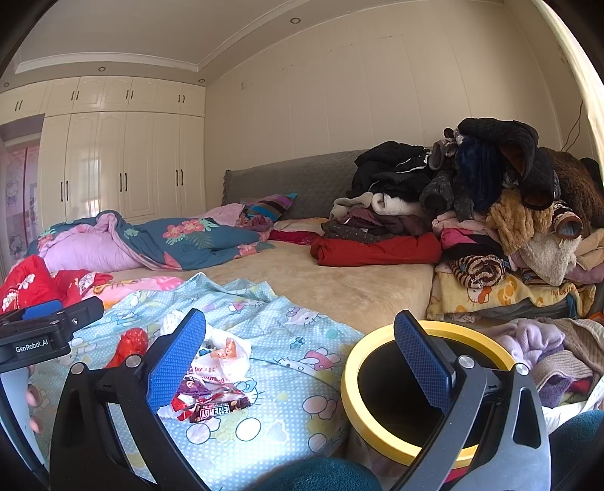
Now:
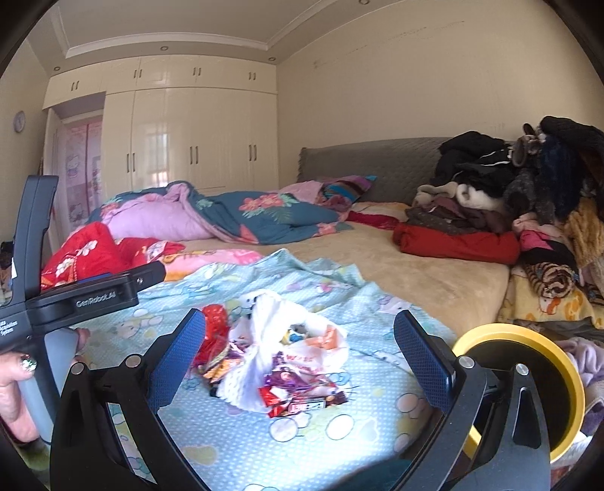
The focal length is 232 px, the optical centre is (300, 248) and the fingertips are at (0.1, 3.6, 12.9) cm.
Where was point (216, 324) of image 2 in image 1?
[137, 346]
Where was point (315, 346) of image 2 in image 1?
[216, 357]
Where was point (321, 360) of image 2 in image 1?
[221, 369]
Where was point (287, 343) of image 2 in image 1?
[195, 357]
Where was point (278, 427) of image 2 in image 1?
[193, 431]
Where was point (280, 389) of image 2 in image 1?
[186, 396]
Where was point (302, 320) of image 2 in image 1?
[209, 336]
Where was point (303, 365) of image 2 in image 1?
[210, 376]
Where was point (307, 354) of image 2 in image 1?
[210, 365]
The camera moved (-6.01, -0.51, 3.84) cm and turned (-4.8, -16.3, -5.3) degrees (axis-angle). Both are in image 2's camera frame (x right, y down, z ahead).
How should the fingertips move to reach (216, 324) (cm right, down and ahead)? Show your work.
Same point in image 1: (137, 346)
Lens distortion: too large to triangulate
Depth by eye ~ 33.9 cm
Right of the camera ~ -13.5 cm
Down from the camera ~ 12.1 cm
Offset = (right, down, depth) - fingertips = (-13.5, 12.1, 33.9) - (0.1, 3.6, 12.9) = (-13.6, 8.5, 21.0) cm
Between the fingers? no
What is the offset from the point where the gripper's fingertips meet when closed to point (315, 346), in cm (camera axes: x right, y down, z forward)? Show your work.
Same point in image 1: (216, 357)
Lens distortion: too large to triangulate
Depth by eye ~ 26.9 cm
Right of the camera ~ 1.9 cm
Down from the camera ~ 12.2 cm
Offset = (right, down, depth) - fingertips = (1.9, 12.2, 26.9) - (0.1, 3.6, 12.9) = (1.8, 8.6, 14.0) cm
Between the fingers? no
